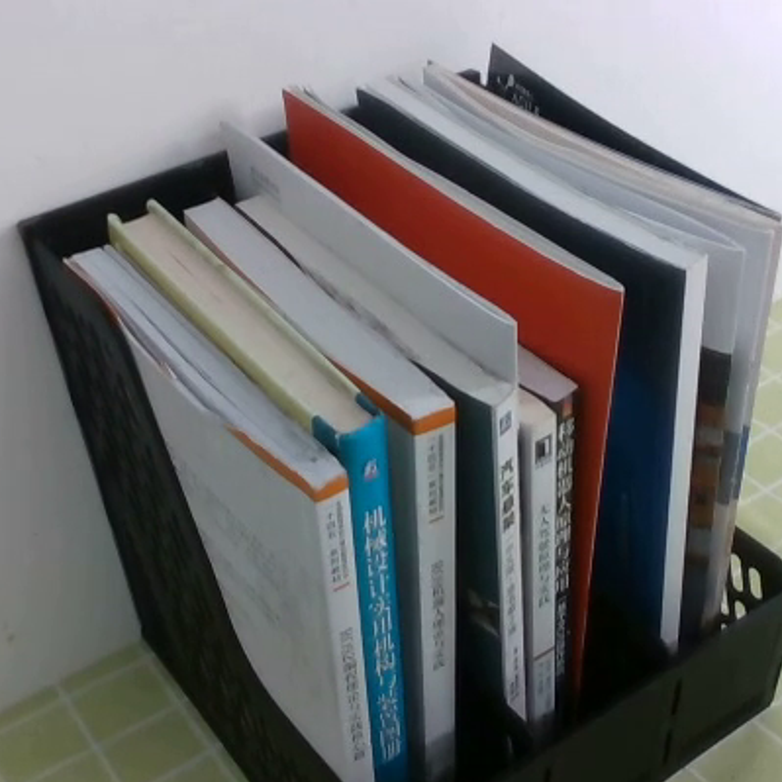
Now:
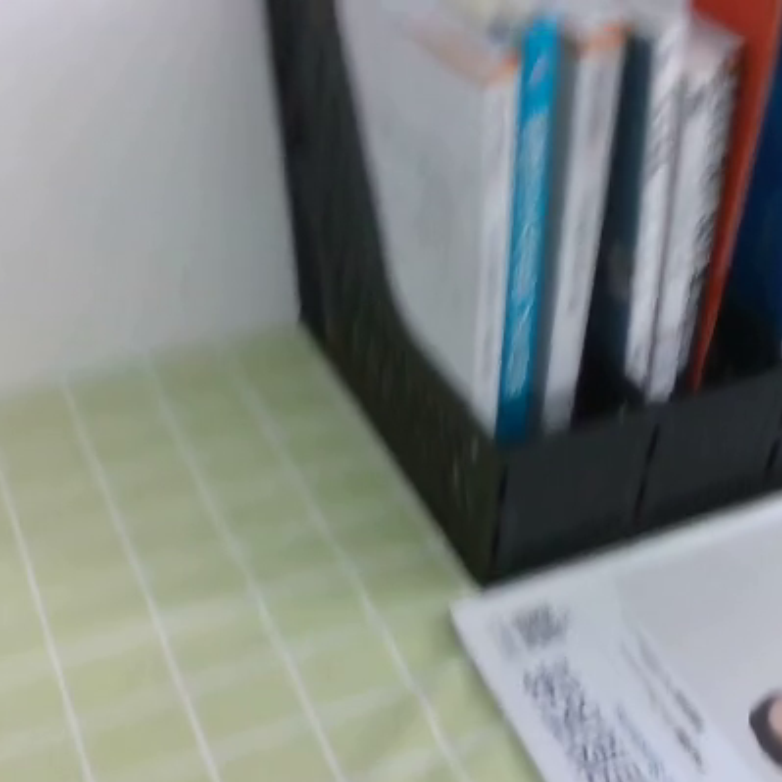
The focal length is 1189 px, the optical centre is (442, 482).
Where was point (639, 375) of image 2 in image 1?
[520, 704]
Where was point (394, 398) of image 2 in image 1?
[260, 751]
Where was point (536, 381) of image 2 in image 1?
[412, 740]
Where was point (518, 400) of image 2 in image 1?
[398, 760]
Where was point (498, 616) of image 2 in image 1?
out of view
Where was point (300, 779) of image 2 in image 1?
out of view
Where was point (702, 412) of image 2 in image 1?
[594, 735]
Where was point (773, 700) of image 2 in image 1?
out of view
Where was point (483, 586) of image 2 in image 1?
out of view
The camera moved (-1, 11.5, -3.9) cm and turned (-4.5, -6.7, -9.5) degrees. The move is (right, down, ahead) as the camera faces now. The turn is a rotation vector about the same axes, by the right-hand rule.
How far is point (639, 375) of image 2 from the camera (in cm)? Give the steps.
Match in image 1: (520, 704)
Lens distortion: small
Corrected for the turn = (520, 704) rotated by (4.5, 6.7, 9.5) degrees = (629, 632)
Shift in y = 632 - 375 = 257 px
Pixels from centre = 632 - 482 = 150 px
Depth = (focal length × move down - pixels from centre × move ahead) / shift = (1189 × 11.5 - 150 × (-3.9)) / 257 = (13673.5 - (-585)) / 257 = 14258.5 / 257 = 55.5 cm
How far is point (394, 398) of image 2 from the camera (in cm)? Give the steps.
Match in image 1: (260, 751)
Lens distortion: small
Corrected for the turn = (260, 751) rotated by (4.5, 6.7, 9.5) degrees = (368, 631)
Shift in y = 631 - 398 = 233 px
Pixels from centre = 631 - 482 = 149 px
Depth = (focal length × move down - pixels from centre × move ahead) / shift = (1189 × 11.5 - 149 × (-3.9)) / 233 = (13673.5 - (-581.1)) / 233 = 14254.6 / 233 = 61.2 cm
